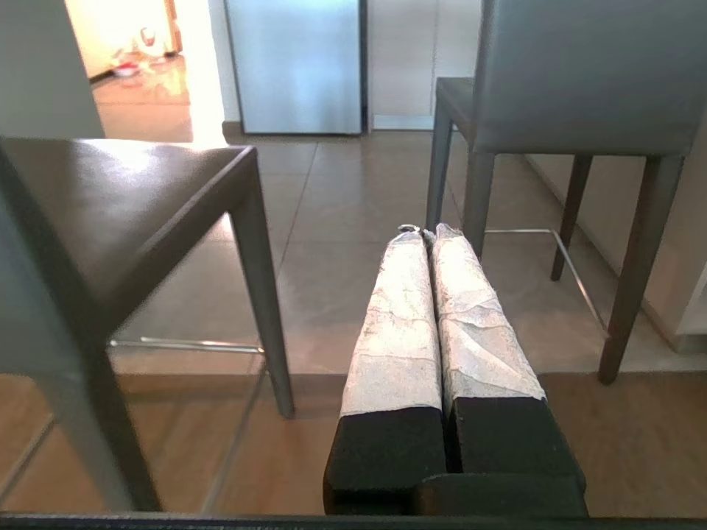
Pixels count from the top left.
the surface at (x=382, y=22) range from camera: 233.7 cm
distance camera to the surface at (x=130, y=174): 60.6 cm
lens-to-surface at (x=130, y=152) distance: 66.4 cm
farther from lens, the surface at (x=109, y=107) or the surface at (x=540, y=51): The surface at (x=109, y=107)
